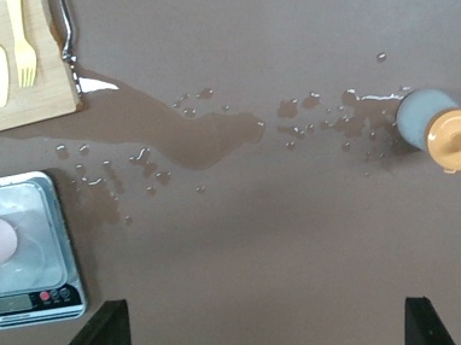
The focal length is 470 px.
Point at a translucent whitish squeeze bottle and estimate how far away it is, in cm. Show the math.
Position in the image: (435, 126)
Edge pixels: (426, 150), (460, 107)
Size in the image = √((460 − 426)² + (150 − 107)²) = 55 px
Physical size ≈ 4.6 cm
Depth = focal length × physical size ÷ size in the image = 470 × 4.6 ÷ 55 = 39.3 cm
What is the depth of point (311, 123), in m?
0.571
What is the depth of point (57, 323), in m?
0.642
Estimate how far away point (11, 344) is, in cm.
65.5
